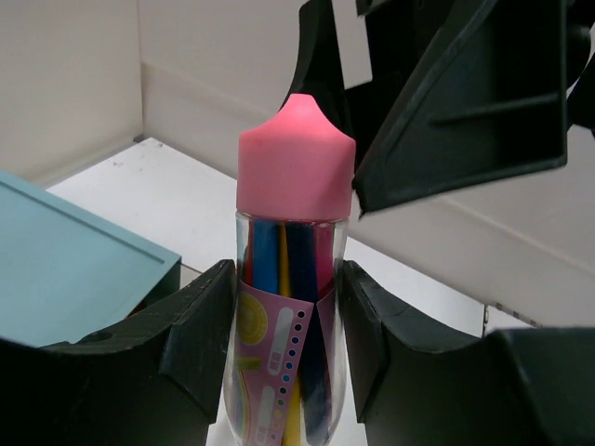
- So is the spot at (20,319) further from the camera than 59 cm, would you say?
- no
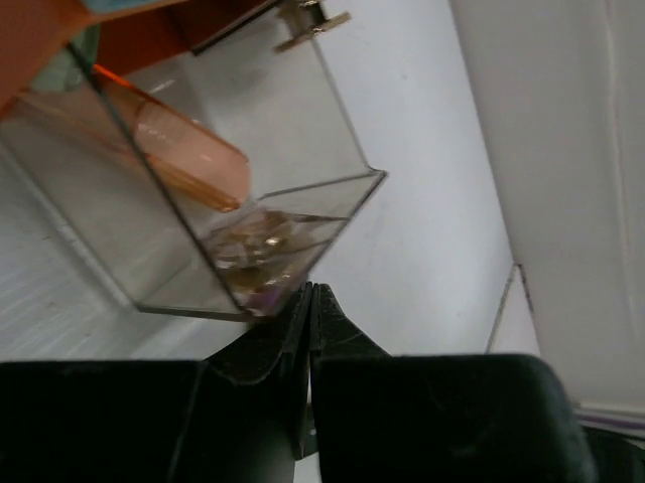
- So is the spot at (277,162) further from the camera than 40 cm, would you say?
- no
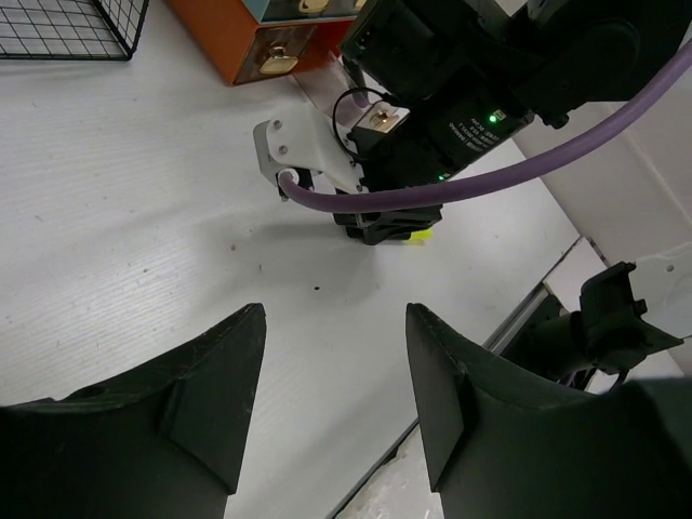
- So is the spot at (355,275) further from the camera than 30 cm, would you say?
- yes
